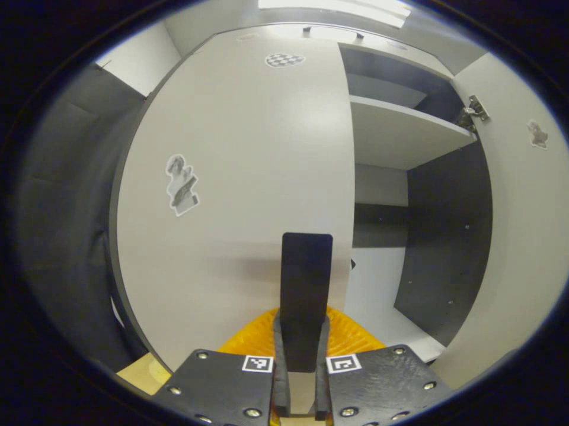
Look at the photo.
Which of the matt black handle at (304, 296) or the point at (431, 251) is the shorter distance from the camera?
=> the matt black handle at (304, 296)
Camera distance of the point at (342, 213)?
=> 5.3 inches
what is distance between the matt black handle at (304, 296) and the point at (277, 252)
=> 1.8 inches
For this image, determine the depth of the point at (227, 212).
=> 5.5 inches
